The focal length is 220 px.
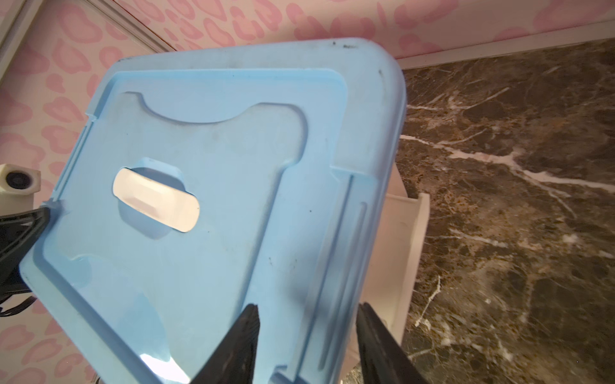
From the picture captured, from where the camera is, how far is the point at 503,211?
0.693ft

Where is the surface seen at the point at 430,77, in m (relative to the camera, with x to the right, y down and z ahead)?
(0.171, -0.148, 0.296)

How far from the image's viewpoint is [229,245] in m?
0.128

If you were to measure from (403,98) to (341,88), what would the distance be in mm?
33

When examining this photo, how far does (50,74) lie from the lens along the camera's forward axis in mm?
487

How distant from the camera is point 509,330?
7.35 inches

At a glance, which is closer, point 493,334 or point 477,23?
point 493,334

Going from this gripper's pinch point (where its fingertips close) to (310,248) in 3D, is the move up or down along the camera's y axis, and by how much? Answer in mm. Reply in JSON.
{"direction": "up", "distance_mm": 25}

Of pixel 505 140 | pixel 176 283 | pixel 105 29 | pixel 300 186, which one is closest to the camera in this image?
pixel 300 186

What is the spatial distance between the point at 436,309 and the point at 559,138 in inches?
7.59

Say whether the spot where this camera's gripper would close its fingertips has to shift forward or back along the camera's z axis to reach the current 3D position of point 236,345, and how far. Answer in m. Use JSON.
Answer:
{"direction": "back", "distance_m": 0.025}

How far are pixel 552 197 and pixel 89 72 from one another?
0.874 metres

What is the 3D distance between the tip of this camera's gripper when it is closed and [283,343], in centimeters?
1.5

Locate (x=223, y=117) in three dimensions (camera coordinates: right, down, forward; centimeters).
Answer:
(-5.9, -5.1, 15.6)

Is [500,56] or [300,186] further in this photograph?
[500,56]

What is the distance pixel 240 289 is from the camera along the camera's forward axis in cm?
11.8

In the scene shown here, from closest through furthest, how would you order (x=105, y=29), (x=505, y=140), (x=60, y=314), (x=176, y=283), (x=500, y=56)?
(x=176, y=283), (x=60, y=314), (x=505, y=140), (x=500, y=56), (x=105, y=29)

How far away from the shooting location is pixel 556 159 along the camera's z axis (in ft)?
0.657

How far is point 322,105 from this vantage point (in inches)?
4.76

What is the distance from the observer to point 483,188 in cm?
22.6

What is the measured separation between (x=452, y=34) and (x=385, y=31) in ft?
0.292

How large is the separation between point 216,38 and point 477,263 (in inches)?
24.21

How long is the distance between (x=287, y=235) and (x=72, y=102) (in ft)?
2.382

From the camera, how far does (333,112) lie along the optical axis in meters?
0.116

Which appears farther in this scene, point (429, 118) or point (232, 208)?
point (429, 118)

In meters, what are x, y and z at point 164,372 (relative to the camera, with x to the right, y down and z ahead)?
(-0.087, 0.104, 0.133)

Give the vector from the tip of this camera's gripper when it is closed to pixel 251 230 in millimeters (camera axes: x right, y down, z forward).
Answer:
(-30, -30, 29)
